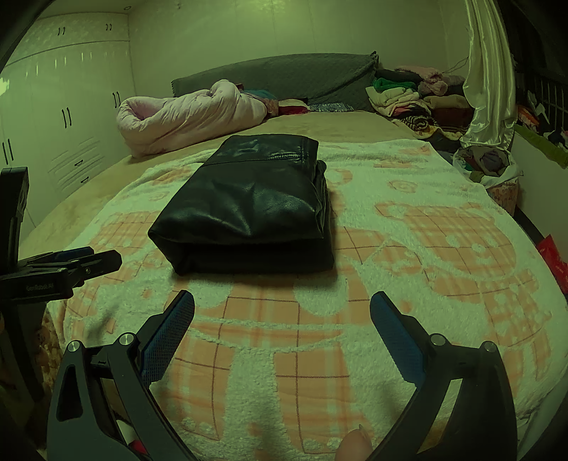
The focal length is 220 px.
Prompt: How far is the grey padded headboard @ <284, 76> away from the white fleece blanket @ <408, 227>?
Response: Approximately 2046 millimeters

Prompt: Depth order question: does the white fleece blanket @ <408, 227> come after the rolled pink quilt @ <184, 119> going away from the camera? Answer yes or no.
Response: No

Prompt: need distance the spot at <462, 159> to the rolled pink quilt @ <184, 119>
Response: Approximately 1773 millimeters

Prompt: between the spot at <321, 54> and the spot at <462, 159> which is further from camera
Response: The spot at <321, 54>

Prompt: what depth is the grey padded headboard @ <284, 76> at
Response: Approximately 1683 millimeters

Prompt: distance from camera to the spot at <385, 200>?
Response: Approximately 358 millimeters

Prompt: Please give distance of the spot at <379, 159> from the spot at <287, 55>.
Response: Approximately 1891 millimeters

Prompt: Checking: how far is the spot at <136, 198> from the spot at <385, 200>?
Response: Approximately 609 millimeters

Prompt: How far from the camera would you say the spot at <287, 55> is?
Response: Approximately 1613 millimeters

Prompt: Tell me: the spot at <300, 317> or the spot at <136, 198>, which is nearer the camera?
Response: The spot at <300, 317>

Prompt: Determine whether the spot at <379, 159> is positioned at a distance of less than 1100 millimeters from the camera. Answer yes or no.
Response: Yes

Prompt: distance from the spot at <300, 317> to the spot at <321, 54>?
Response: Approximately 2319 millimeters

